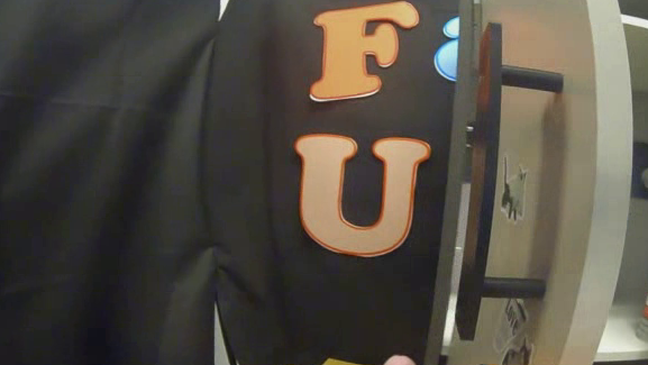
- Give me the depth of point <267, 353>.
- 87.8 centimeters.
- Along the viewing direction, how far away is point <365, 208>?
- 81.0 centimeters.
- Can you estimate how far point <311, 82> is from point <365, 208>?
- 37.5 centimeters.
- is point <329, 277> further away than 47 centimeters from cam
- Yes.
